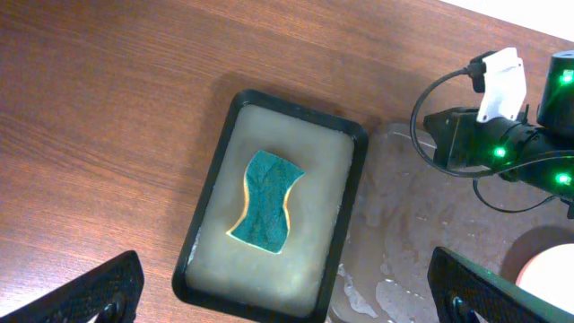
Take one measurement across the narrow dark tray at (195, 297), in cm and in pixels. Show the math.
True size ≈ 19.4 cm
Opposite edges: (201, 190), (345, 236)
Size in the image = √((345 - 201)² + (236 - 190)²) = 151 px
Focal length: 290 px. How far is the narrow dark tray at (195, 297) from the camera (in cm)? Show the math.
Distance from the camera = focal length · true size / size in the image = 290 · 19.4 / 151 = 37.3 cm
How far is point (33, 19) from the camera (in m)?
0.404
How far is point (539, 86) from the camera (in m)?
0.485
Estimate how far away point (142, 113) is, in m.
0.398
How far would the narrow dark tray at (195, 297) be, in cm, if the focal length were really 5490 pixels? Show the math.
Distance from the camera = focal length · true size / size in the image = 5490 · 19.4 / 151 = 705.3 cm
